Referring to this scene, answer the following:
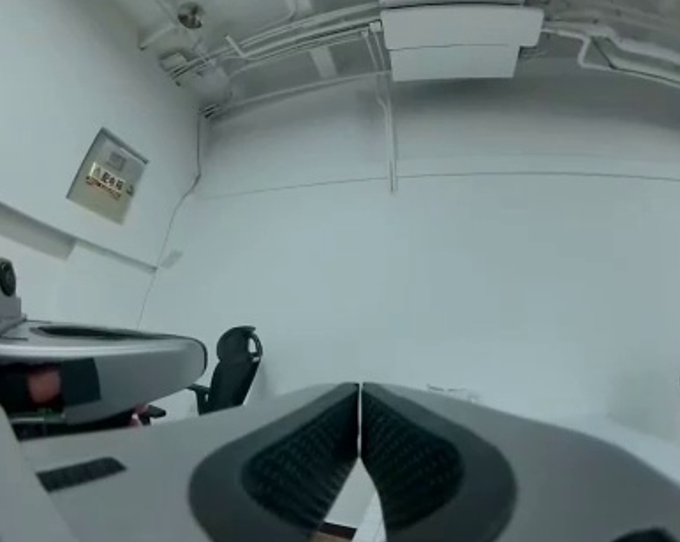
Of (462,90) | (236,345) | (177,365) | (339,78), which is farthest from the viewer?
(339,78)

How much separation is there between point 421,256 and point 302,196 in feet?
2.840

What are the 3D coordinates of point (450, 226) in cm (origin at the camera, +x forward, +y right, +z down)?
(133.0, 58.6, -23.7)

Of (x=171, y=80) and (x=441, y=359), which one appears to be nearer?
(x=441, y=359)

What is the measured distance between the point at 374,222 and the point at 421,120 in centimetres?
82.2

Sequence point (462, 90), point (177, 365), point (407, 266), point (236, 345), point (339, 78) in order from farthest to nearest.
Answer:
1. point (339, 78)
2. point (462, 90)
3. point (407, 266)
4. point (236, 345)
5. point (177, 365)

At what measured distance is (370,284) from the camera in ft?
4.566

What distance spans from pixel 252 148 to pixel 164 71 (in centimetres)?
103.2

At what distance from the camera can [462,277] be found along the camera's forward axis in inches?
49.00

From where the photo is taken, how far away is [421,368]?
1197 mm

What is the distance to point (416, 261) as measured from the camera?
4.406 feet

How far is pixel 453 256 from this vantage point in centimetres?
128.6

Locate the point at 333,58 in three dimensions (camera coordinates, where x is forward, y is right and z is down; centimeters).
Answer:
(174.8, -7.5, -167.7)

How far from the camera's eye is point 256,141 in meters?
1.997

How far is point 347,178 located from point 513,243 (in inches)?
41.04

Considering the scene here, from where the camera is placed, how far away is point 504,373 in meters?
1.064

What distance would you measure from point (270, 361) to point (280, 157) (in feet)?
4.609

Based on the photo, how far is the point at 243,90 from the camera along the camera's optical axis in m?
1.973

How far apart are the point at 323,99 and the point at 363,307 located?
1684 mm

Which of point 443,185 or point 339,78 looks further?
point 339,78

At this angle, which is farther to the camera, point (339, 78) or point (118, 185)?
point (339, 78)

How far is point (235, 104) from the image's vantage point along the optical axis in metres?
2.007

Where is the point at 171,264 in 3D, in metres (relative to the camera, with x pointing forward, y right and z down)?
(1.918, -1.318, -0.034)
